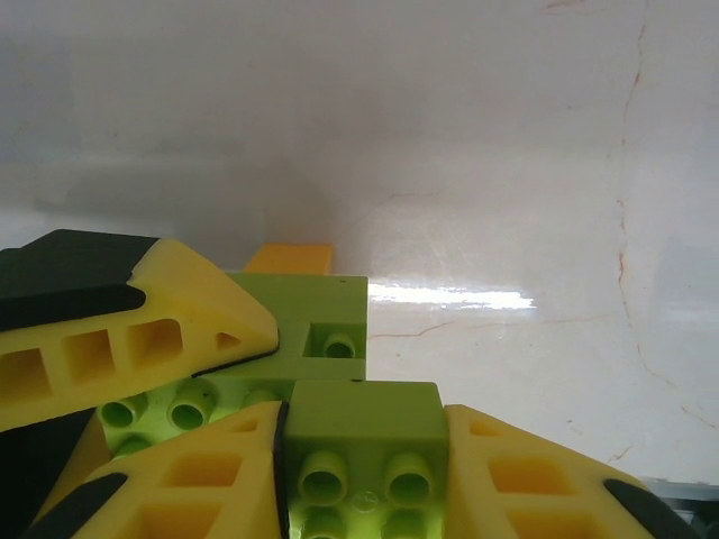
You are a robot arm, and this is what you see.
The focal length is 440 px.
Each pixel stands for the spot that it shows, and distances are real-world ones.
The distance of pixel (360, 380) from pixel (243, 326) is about 3.0 centimetres.
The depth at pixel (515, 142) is 17.9 centimetres.
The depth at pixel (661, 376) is 21.1 centimetres.
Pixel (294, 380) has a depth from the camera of 9.9 centimetres.
